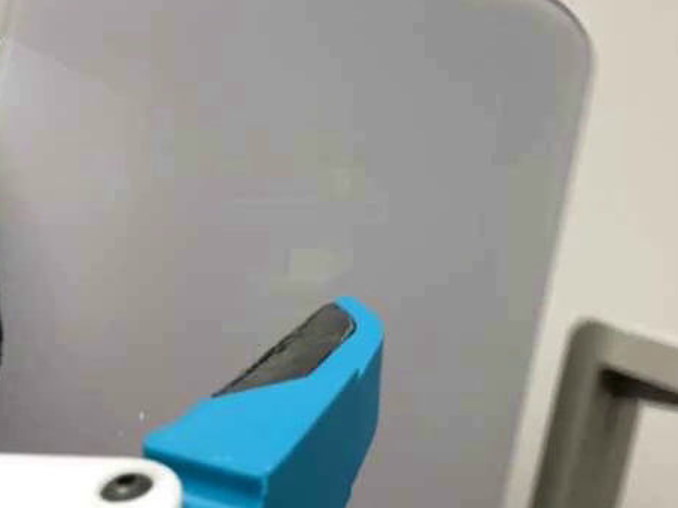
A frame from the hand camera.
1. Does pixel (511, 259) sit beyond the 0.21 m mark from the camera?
yes
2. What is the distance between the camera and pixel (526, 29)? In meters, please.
0.306 m
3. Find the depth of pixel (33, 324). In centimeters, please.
31.7 cm
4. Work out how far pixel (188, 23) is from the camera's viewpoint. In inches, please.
11.8 in
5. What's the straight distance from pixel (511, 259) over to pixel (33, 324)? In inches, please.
8.8 in
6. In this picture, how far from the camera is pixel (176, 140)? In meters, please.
0.305 m
